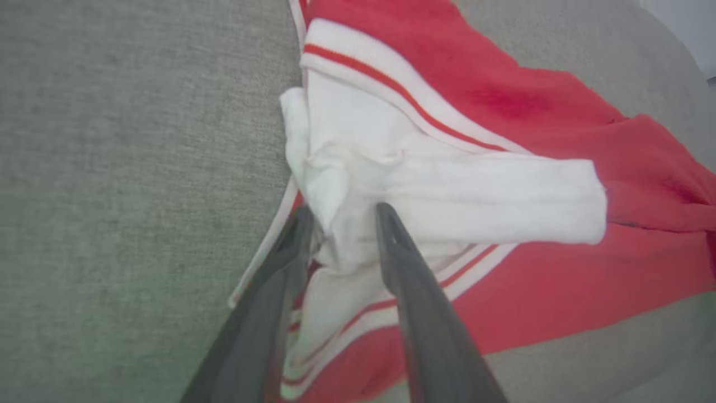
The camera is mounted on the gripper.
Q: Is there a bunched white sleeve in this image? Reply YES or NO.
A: YES
